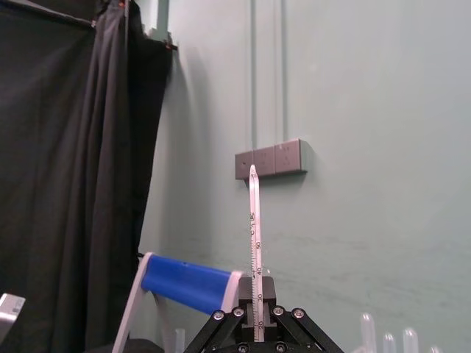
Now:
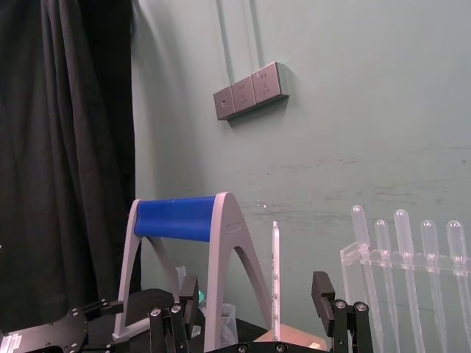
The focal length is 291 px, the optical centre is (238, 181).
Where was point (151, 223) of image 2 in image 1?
[160, 281]
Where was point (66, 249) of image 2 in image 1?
[64, 281]
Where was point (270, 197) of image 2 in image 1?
[275, 263]
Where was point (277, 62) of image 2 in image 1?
[300, 140]
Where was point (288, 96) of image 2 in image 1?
[306, 172]
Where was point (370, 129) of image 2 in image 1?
[382, 219]
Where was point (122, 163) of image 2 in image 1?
[135, 201]
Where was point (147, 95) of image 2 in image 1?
[171, 139]
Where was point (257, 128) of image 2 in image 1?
[272, 194]
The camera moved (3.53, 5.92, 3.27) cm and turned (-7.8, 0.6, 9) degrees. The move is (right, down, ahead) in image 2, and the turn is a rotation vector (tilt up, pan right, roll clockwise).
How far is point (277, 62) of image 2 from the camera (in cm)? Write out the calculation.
Same point in image 1: (300, 140)
Lens distortion: small
Without the rotation = (300, 140) rotated by (7.8, -0.6, -9) degrees = (288, 89)
Shift in y = 89 - 62 = 27 px
Pixels from centre = 89 - 181 = -92 px
Depth = (focal length * move down - pixels from centre * move ahead) / shift = (291 * 5.92 - (-92) * 3.27) / 27 = (1722.72 - (-300.84)) / 27 = 2023.56 / 27 = 74.9 cm
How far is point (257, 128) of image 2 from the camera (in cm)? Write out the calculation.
Same point in image 1: (272, 194)
Lens distortion: small
Without the rotation = (272, 194) rotated by (7.8, -0.6, -9) degrees = (268, 149)
Shift in y = 149 - 128 = 21 px
Pixels from centre = 149 - 181 = -32 px
Depth = (focal length * move down - pixels from centre * move ahead) / shift = (291 * 5.92 - (-32) * 3.27) / 21 = (1722.72 - (-104.64)) / 21 = 1827.36 / 21 = 87.0 cm
